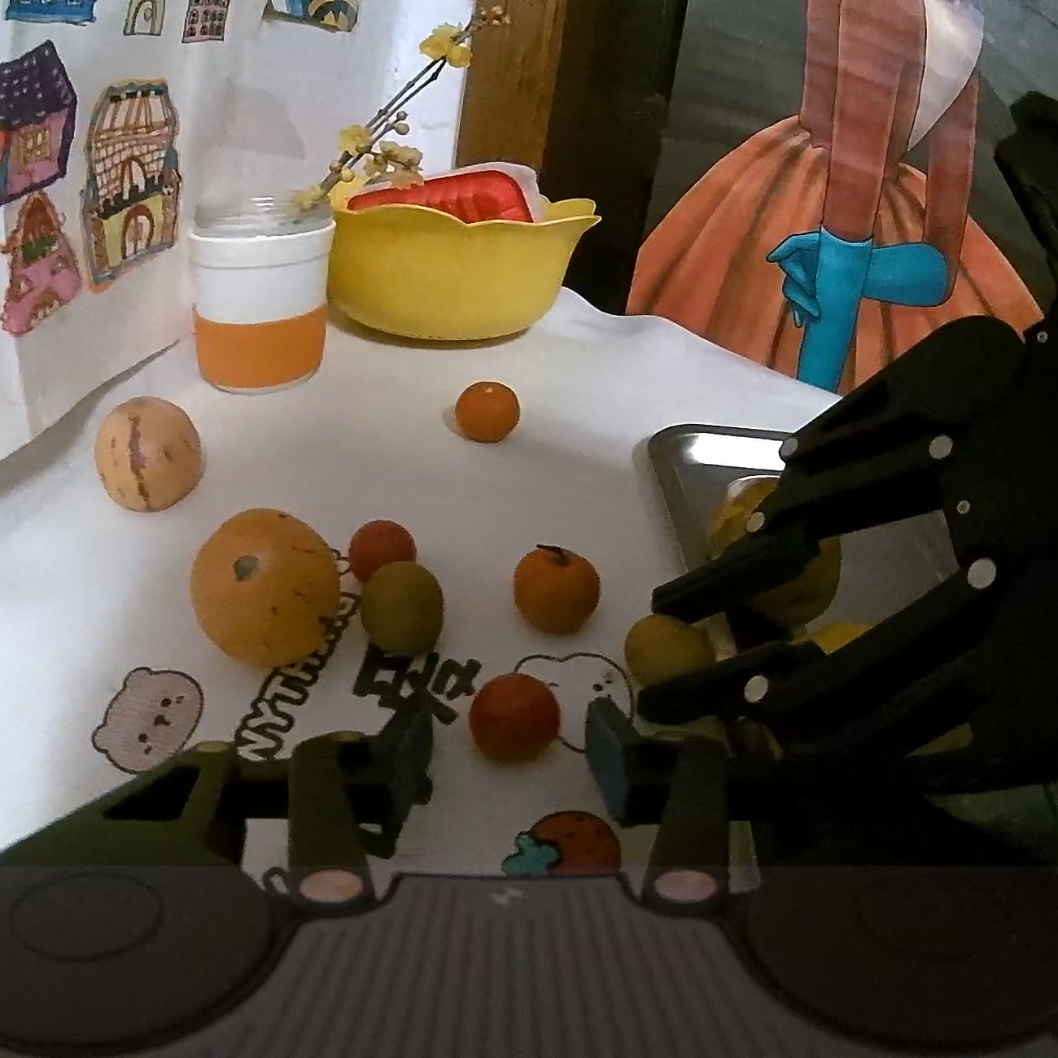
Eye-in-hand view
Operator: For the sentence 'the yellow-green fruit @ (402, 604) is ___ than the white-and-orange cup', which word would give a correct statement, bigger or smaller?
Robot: smaller
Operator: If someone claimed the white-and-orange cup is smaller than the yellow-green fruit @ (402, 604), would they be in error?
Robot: yes
